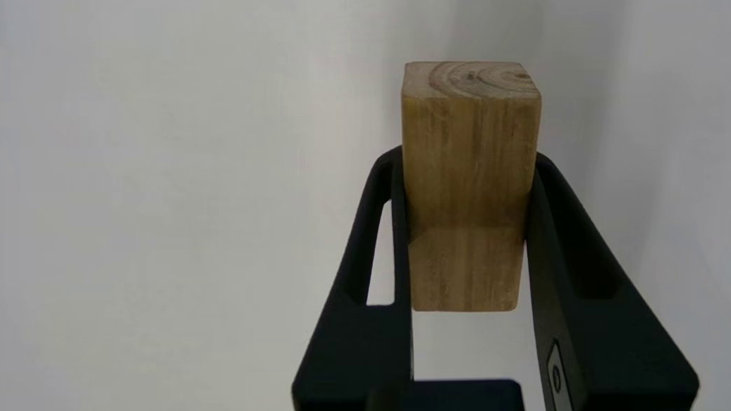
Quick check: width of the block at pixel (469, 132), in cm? About 3.0 centimeters.
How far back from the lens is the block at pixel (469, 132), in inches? Depth: 4.0 inches.
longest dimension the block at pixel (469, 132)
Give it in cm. 6.7 centimeters, roughly.
